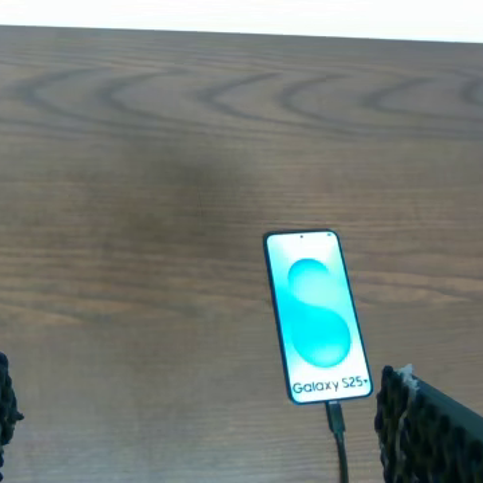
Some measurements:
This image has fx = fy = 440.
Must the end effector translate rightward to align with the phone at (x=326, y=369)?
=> yes
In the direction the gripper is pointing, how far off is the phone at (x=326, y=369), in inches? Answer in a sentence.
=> To be level with the phone at (x=326, y=369), the gripper must still advance 8.7 inches.
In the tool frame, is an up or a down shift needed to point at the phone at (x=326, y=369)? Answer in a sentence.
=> For pointing at the phone at (x=326, y=369), the required vertical shift in gripper coordinates is down.
